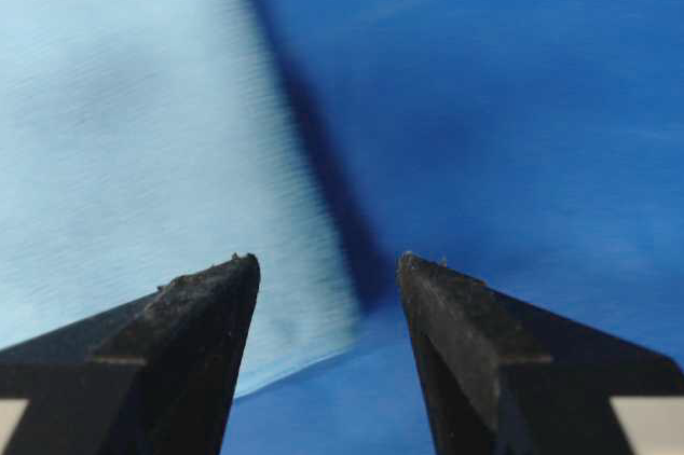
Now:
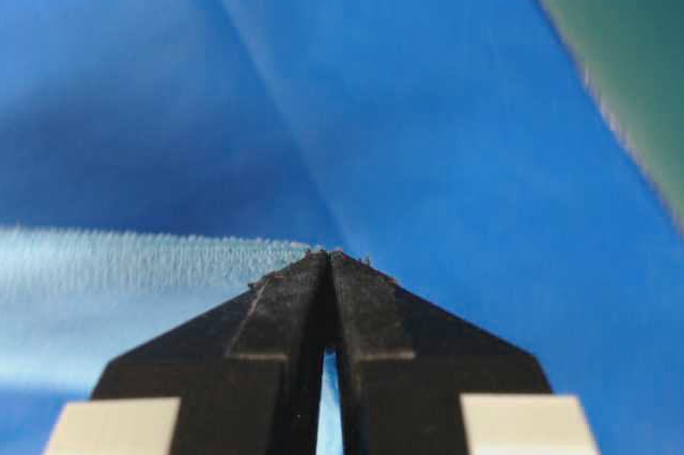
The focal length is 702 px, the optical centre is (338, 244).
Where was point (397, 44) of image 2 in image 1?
out of view
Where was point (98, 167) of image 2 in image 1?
out of view
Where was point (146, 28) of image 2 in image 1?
out of view
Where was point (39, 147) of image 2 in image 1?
out of view
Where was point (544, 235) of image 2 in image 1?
out of view
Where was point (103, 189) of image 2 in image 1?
out of view
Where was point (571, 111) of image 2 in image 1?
out of view
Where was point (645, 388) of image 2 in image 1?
out of view
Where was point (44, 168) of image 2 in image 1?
out of view
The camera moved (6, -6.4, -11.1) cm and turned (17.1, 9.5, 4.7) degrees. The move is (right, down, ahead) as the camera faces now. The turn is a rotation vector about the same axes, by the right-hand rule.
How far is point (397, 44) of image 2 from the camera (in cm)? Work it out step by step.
Match in image 1: out of view, so can't triangulate
Depth by eye ~ 38.1 cm
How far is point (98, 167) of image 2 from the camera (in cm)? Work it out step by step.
Match in image 1: out of view, so can't triangulate
Depth by eye ~ 35.0 cm
